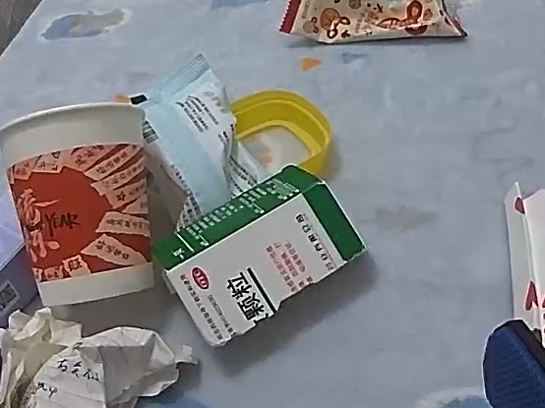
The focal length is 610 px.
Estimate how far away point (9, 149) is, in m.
0.25
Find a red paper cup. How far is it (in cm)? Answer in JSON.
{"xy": [81, 204], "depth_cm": 24.3}
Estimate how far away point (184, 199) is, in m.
0.28
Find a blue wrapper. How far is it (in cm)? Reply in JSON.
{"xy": [194, 136], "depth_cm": 29.3}
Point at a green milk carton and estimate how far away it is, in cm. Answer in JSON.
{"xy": [263, 254], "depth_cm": 24.8}
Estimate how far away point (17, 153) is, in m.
0.25
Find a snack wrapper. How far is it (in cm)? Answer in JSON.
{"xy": [371, 8], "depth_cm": 42.3}
